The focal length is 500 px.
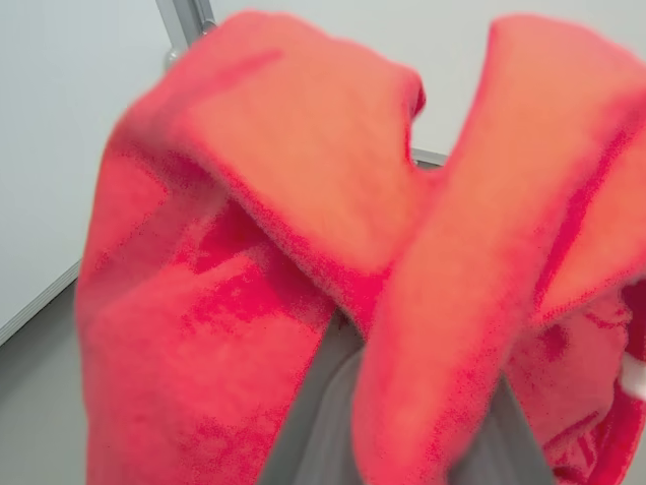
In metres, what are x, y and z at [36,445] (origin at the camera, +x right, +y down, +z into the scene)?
(-0.313, 0.223, 0.594)

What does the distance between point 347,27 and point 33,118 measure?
0.388 meters

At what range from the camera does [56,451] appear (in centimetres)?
58.6

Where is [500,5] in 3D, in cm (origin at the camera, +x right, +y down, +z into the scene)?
(20.2, -27.1, 53.5)

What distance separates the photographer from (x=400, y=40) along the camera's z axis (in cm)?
63.2

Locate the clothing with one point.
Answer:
[305, 154]

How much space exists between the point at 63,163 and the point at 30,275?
13.4 cm

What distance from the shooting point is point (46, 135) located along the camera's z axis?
58.2 cm

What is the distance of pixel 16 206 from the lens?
0.579 m

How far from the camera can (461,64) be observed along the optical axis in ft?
2.003

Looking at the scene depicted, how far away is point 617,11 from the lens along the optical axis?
0.476 m

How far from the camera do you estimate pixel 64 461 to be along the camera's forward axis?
575 mm

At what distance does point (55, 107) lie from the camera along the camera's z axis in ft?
1.898
